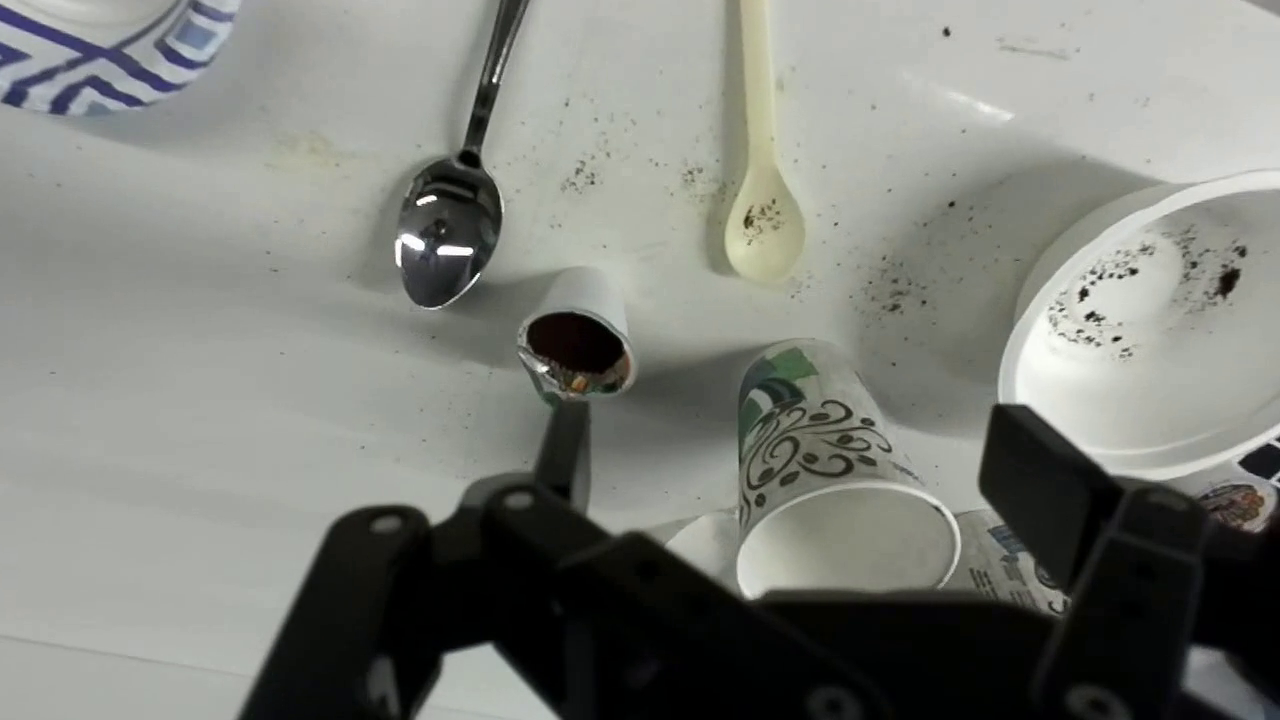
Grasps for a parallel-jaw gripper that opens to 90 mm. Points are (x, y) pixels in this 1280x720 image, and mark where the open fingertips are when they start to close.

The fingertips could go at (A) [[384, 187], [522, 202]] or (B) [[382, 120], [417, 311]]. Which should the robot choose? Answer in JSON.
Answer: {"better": "A", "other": "slips"}

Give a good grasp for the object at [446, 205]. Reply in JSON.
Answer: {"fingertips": [[432, 122], [456, 312]]}

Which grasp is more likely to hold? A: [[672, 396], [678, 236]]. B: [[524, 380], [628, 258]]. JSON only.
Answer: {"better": "B", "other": "misses"}

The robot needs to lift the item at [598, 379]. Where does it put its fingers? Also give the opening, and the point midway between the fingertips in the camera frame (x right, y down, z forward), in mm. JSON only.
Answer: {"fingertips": [[504, 329], [655, 311]], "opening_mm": 70, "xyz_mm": [-30, -19, 333]}

